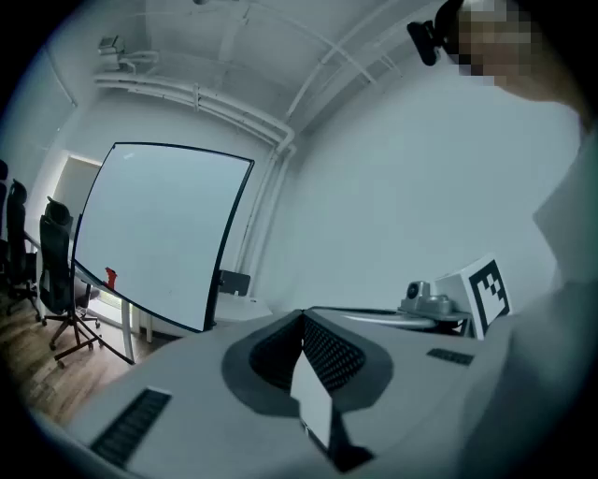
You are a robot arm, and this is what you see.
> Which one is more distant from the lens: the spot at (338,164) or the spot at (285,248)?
the spot at (285,248)
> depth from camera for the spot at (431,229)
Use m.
0.53 m
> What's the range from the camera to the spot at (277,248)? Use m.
1.70 m
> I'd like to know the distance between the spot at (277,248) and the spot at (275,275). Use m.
0.33 m
